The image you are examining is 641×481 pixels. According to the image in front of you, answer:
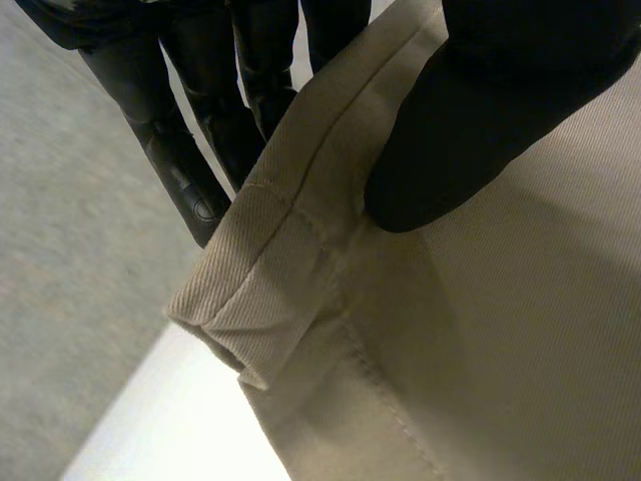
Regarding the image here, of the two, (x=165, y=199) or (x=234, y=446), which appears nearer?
(x=234, y=446)

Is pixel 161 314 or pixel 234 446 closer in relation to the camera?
pixel 234 446

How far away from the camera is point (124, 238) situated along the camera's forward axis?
1.980 ft

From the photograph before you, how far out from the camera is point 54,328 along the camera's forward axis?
0.570 meters

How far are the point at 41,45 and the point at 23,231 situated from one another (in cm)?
25.7

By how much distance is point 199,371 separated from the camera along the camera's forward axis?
1.432 feet

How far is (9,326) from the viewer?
0.544 m

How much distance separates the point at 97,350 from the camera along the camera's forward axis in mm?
599

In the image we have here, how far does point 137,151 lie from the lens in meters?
0.601

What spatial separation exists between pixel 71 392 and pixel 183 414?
30.6 cm

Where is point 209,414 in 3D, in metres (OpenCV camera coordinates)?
(-0.103, 0.157, 0.360)

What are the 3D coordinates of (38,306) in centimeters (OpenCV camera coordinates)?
(-40.6, 8.9, 55.9)

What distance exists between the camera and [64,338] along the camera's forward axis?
0.578 meters

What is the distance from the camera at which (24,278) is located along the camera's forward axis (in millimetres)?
547

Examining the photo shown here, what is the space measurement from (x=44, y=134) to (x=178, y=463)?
0.475 meters

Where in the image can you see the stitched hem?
(271,291)

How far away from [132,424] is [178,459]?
18.1 centimetres
